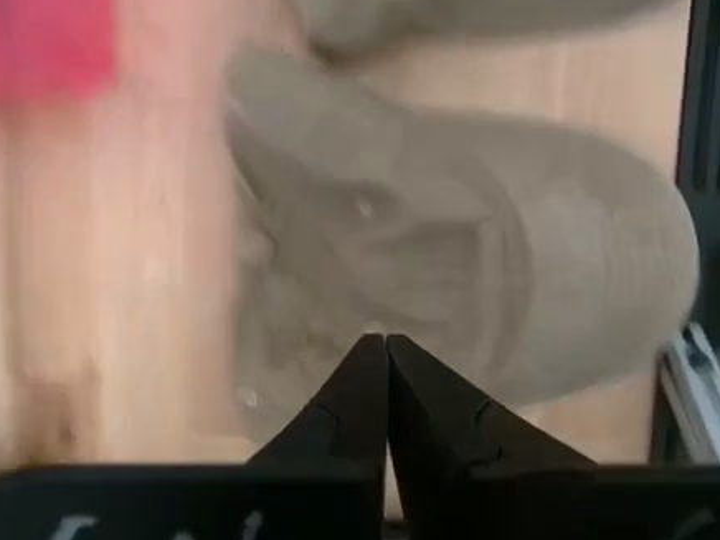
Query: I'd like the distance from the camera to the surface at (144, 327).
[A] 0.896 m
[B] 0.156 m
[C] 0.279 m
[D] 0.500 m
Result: C
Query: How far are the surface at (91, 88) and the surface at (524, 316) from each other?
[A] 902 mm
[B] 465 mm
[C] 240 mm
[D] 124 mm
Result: C
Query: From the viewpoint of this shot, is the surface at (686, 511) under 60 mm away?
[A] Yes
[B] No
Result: A
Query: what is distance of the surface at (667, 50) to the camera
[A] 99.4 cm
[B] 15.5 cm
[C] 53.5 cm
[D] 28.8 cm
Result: D
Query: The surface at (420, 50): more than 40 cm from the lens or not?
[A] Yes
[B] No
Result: B
